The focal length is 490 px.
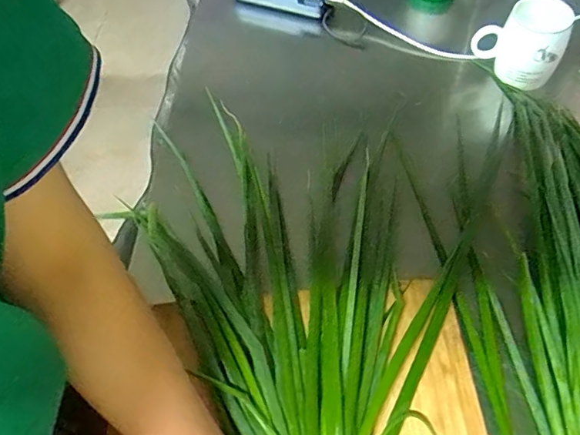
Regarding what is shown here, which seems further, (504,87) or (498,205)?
(504,87)

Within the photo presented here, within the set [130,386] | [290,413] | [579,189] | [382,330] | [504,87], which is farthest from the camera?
[504,87]

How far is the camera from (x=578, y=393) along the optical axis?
16.21 inches

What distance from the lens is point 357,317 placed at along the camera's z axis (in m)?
0.466

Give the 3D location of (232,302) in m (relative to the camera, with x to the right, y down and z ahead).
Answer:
(-0.058, 0.085, 0.495)

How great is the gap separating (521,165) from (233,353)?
0.418 metres

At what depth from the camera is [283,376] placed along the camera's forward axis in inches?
17.68

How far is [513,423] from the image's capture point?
43.7 centimetres

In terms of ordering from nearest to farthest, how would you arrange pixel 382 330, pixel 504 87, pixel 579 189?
pixel 382 330
pixel 579 189
pixel 504 87

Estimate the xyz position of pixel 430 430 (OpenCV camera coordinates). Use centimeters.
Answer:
(12.4, 18.9, 42.5)

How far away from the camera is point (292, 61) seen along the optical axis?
53.28 inches

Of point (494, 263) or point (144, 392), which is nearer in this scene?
point (144, 392)

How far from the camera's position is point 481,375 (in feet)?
1.509

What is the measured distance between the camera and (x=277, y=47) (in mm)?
1431

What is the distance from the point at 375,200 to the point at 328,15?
334 mm

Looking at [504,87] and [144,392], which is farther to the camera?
[504,87]

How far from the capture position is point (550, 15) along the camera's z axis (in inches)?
25.38

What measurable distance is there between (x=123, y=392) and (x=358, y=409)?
201mm

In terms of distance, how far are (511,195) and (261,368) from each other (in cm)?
36.6

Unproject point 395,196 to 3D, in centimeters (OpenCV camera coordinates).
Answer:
(14.0, -2.7, 64.3)

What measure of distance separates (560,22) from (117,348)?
0.672 m

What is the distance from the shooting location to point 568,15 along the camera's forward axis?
640mm

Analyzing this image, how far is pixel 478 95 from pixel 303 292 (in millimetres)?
427
